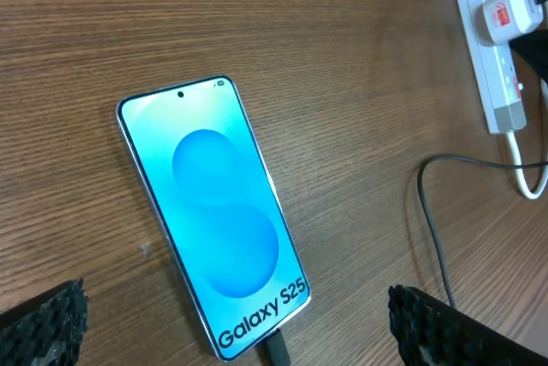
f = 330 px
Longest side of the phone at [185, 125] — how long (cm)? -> 14.5
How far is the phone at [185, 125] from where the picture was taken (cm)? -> 17.2
